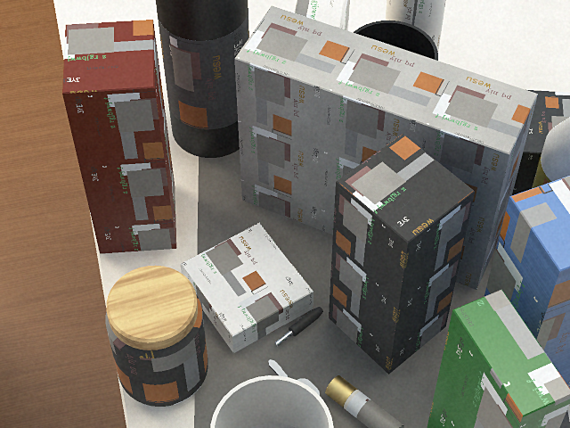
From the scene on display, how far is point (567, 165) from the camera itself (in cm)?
87.8

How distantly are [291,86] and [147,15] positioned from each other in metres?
0.342

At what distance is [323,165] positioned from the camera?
928 millimetres

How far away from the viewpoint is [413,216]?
78.1cm

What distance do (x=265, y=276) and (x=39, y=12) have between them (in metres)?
1.279

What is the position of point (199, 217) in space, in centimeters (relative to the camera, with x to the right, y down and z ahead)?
(-7.6, 0.3, 101.0)

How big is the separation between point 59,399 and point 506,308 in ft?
3.321

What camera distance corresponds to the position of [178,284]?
84.6 cm

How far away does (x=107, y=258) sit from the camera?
98.5 cm

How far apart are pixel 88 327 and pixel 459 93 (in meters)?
0.957

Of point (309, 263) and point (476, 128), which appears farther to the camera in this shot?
point (309, 263)

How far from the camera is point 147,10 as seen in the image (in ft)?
3.828

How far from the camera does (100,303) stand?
1700mm

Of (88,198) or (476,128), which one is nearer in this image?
(476,128)

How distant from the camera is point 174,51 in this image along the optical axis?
0.951 m

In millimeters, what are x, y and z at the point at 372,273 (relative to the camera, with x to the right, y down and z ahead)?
(64, 43, 836)

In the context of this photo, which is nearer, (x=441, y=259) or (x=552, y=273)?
(x=552, y=273)

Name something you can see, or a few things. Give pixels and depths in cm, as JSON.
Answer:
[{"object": "box", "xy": [364, 103], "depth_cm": 84.8}]
